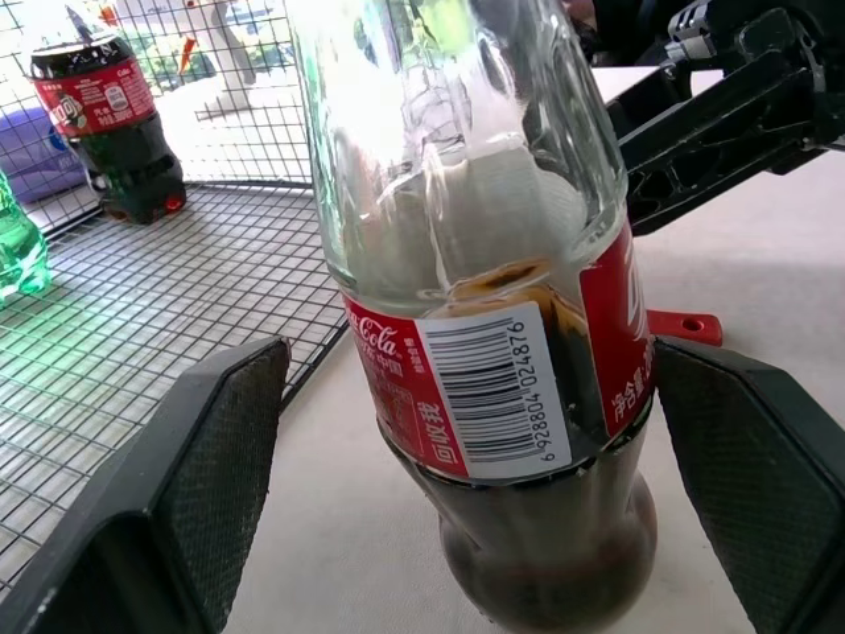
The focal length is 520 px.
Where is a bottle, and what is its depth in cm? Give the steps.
Location: (86, 75)
Edges: (59, 131), (148, 87)
Span in pixels = sqrt((148 - 59)^2 + (131 - 87)^2) = 99 px
Real span: about 5.8 cm
Depth = focal length * real span / span in pixels = 520 * 5.8 / 99 = 30.5 cm
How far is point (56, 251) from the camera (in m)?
0.346
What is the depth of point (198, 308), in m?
0.270
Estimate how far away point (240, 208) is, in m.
0.364
